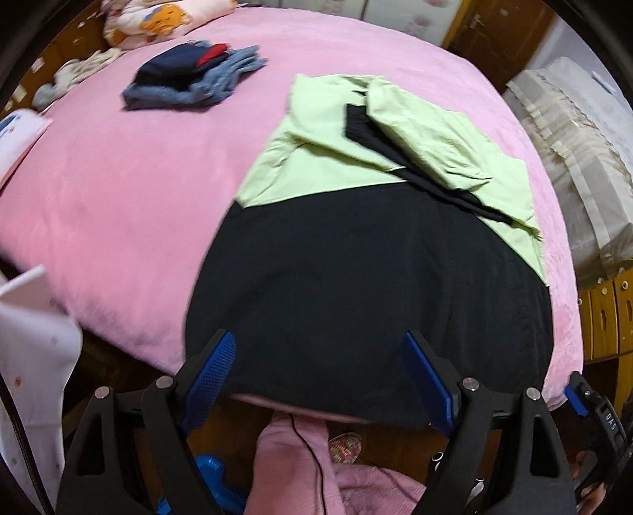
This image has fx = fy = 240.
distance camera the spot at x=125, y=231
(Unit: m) 0.238 meters
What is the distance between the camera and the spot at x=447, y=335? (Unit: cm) 22.4 centimeters
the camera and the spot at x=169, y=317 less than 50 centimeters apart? yes
